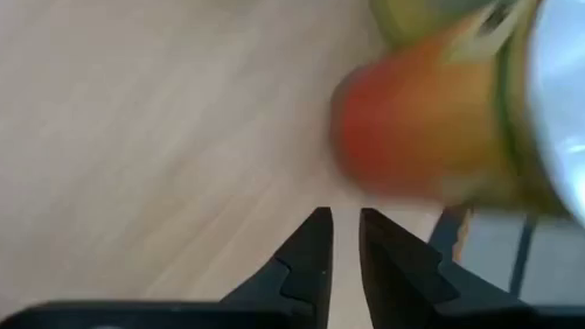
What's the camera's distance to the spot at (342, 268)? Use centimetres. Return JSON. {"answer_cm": 16.2}
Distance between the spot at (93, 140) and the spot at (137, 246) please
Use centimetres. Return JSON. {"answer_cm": 3.9}
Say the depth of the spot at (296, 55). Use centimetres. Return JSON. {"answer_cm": 15.9}
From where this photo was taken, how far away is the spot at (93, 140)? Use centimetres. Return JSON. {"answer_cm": 13.1}
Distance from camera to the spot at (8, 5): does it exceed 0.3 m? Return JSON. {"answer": false}
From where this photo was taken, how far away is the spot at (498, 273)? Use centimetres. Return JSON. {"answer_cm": 139.9}
